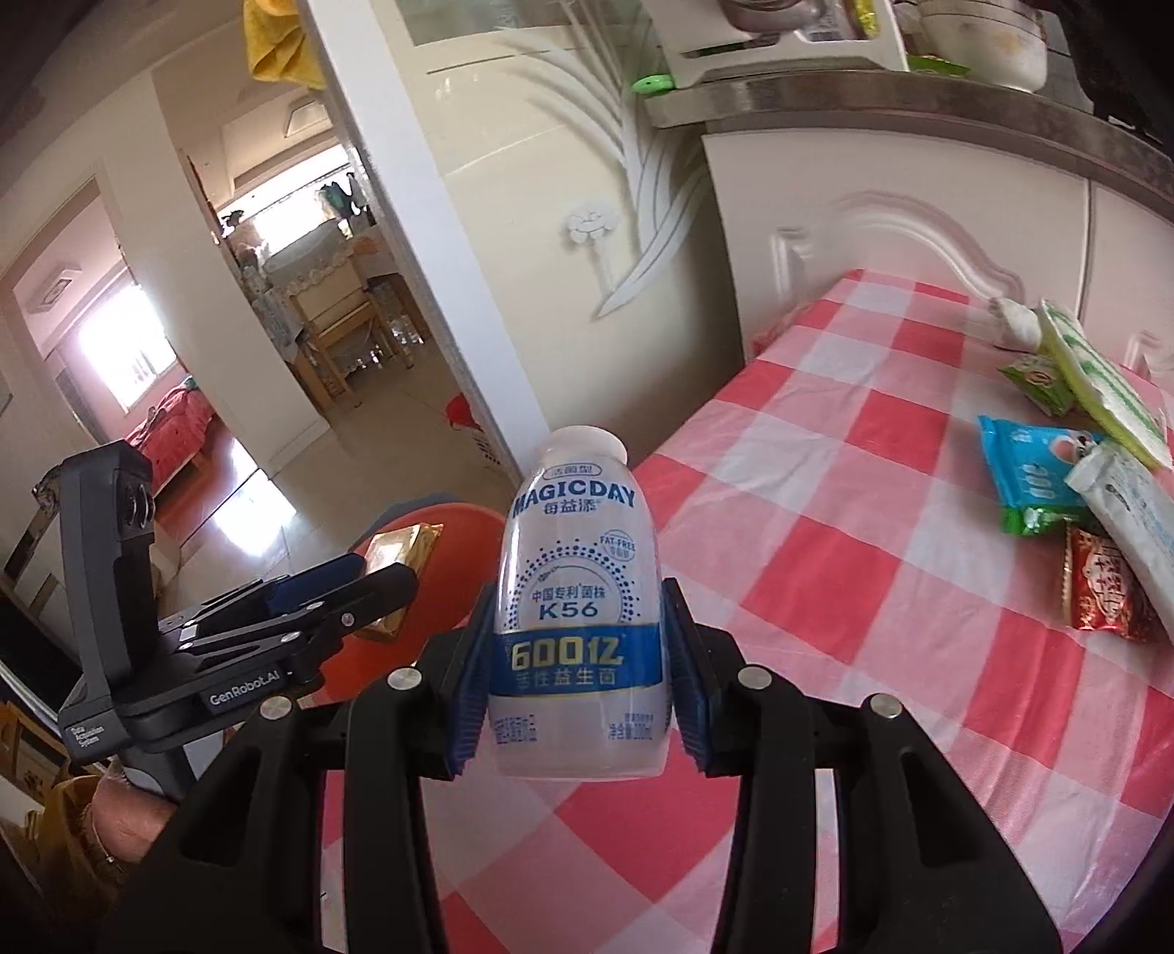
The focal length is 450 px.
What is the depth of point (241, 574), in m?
1.40
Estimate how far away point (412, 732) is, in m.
0.07
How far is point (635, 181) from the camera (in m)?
0.44
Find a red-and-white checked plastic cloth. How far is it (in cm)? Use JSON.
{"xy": [825, 508], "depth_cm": 19.4}
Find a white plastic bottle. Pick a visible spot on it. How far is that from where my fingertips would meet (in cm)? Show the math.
Where the fingertips would meet: pixel (584, 602), depth ≈ 12.9 cm
White plastic bottle: pixel (580, 697), depth ≈ 8.5 cm
Forward = object depth - fingertip depth = 8.5 - 12.9 = -4.4 cm
Right of the fingertips ≈ -0.1 cm
Down from the fingertips ≈ 0.8 cm
Distance = sqrt(forward^2 + right^2 + down^2) = sqrt((-4.4)^2 + (-0.1)^2 + 0.8^2) = 4.5 cm
